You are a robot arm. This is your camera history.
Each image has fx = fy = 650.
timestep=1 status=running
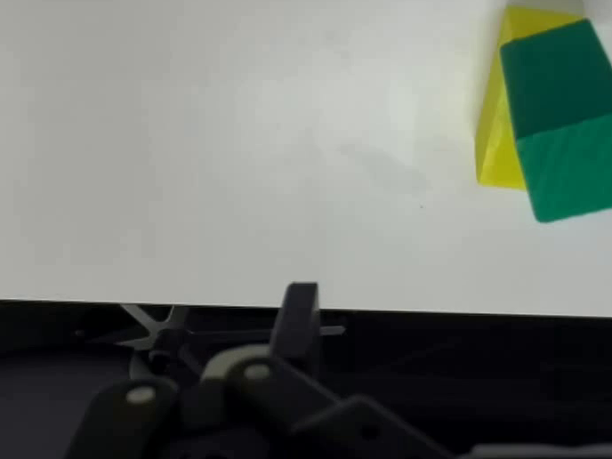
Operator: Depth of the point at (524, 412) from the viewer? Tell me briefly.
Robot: The point at (524, 412) sits about 148.3 cm away.
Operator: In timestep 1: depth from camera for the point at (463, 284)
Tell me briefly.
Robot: It's 31.3 cm away.
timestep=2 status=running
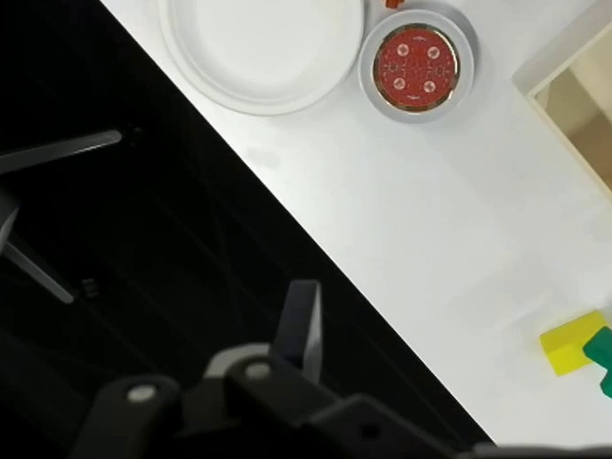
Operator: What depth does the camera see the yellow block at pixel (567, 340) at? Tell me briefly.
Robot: Close to 55.1 cm.
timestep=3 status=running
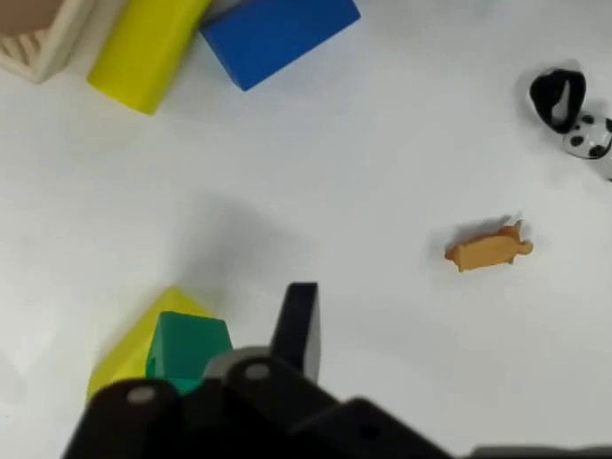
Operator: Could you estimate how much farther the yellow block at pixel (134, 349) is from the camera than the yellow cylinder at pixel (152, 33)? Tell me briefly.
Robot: Roughly 4.2 cm.
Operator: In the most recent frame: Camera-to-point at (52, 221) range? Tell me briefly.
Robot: That's 30.3 cm.
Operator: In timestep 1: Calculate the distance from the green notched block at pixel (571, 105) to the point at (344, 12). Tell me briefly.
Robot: Somewhere around 10.6 cm.
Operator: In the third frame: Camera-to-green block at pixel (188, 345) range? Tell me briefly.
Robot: Around 27.0 cm.
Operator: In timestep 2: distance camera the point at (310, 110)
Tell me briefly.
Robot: Looks like 51.3 cm.
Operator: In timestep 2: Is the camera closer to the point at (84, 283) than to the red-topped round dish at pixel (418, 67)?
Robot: no
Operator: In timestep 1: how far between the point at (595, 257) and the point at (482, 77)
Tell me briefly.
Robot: approx 10.7 cm
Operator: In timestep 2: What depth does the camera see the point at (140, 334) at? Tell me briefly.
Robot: It's roughly 150.7 cm from the lens.
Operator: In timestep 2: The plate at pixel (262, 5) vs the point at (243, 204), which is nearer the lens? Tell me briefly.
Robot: the plate at pixel (262, 5)
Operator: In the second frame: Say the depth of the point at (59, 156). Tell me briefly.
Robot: It's 131.2 cm away.
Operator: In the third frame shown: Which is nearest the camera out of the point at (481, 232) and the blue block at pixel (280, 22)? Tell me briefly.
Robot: The nearer one is the blue block at pixel (280, 22).
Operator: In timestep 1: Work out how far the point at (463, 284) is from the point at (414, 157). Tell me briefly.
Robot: Approximately 7.6 cm.
